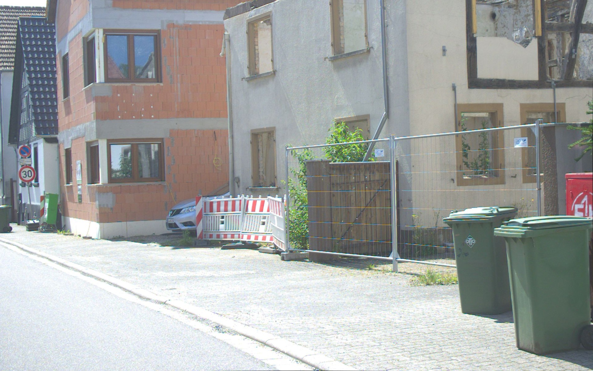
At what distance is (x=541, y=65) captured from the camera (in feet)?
64.2

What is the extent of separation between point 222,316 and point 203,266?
703cm

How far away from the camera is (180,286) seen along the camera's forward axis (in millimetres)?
15953

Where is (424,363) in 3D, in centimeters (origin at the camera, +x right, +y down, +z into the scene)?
(104, 144, 846)

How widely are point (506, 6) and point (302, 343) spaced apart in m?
15.7

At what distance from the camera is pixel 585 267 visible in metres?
8.43

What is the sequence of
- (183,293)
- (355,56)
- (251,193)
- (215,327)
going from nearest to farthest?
(215,327)
(183,293)
(355,56)
(251,193)

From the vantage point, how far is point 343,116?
20903 mm

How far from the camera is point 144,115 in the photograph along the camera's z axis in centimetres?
2911

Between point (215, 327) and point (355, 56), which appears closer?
point (215, 327)

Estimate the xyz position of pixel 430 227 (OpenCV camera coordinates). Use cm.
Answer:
(238, 79, 1849)

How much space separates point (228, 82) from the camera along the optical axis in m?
29.9

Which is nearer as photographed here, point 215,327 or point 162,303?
point 215,327

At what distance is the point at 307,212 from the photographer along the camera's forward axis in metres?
20.4

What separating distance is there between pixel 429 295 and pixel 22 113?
32427mm

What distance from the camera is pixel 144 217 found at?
95.5ft

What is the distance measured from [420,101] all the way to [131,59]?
12.9 meters

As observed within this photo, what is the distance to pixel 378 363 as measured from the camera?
8563 mm

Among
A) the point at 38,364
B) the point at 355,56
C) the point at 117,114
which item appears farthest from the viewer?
the point at 117,114

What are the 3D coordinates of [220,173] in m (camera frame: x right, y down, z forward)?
(-2.07, -0.24, 29.81)

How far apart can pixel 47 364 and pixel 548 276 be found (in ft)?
13.7

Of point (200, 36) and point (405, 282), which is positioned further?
point (200, 36)

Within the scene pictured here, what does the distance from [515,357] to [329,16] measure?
536 inches
